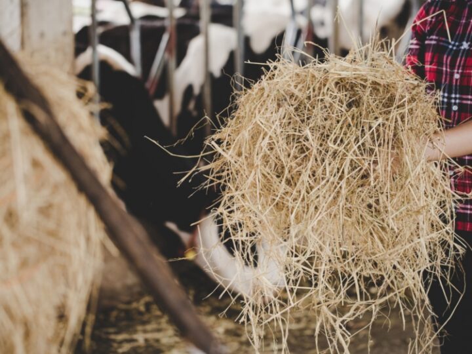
Q: how about the black and white cow near (160, 176), is it farther than 4 m from the camera
A: No.
Q: Please give distance of the straw near (335, 193) from the black and white cow near (160, 176).
A: About 1.18 m.
Q: Depth estimate for the straw near (335, 193), please.
A: About 1.77 m.
Q: How much farther from the camera is the surface at (146, 141) than the surface at (456, 82)?
A: About 0.90 m.
Q: Of the surface at (284, 206) and the surface at (61, 52), which has the smaller depth?
A: The surface at (284, 206).
